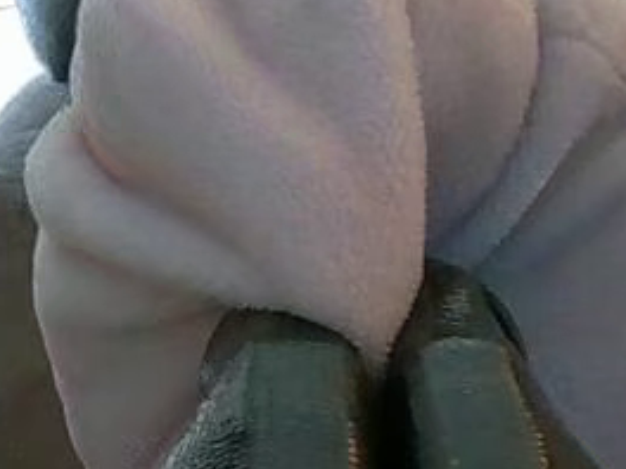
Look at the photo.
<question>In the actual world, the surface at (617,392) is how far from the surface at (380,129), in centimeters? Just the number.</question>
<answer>4.3</answer>
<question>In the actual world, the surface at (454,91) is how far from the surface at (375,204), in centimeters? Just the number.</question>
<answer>2.8</answer>
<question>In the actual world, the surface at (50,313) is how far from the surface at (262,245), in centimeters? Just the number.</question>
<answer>4.3</answer>
